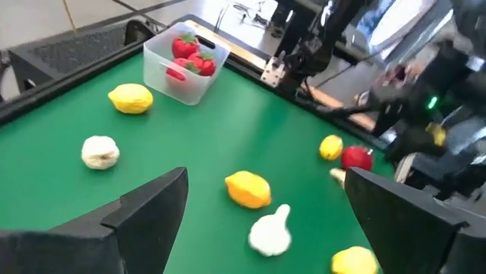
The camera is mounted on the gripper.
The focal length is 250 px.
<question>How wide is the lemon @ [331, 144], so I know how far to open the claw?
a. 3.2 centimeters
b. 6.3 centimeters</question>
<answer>b.</answer>
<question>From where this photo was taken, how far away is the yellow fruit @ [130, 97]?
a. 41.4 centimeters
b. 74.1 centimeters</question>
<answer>a.</answer>
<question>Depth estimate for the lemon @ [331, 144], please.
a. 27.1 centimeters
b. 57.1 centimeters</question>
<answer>b.</answer>
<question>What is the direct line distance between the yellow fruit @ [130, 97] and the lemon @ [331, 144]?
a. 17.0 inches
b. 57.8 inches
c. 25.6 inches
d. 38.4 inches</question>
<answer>a.</answer>
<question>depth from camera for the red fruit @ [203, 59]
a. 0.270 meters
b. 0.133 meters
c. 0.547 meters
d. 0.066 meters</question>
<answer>c.</answer>
